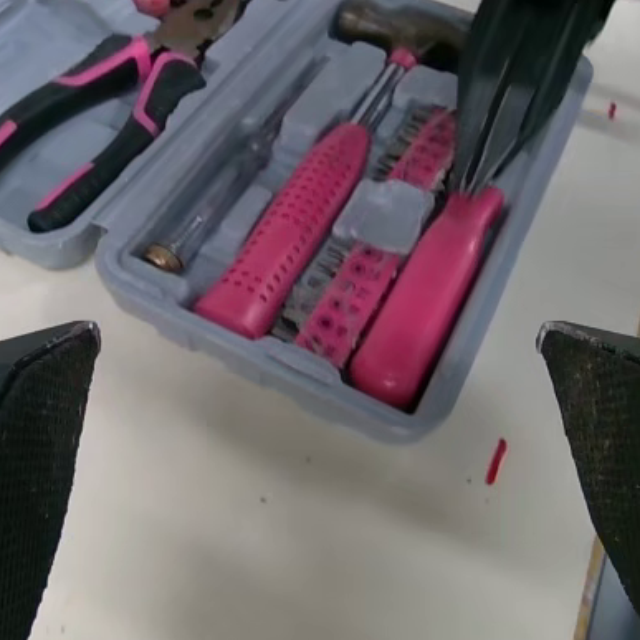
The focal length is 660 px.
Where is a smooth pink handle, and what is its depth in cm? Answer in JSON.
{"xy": [389, 367], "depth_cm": 19.2}
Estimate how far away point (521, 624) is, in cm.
17.4
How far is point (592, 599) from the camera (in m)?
0.181
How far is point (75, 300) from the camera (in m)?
0.219
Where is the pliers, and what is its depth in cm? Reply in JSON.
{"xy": [157, 62], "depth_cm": 26.4}
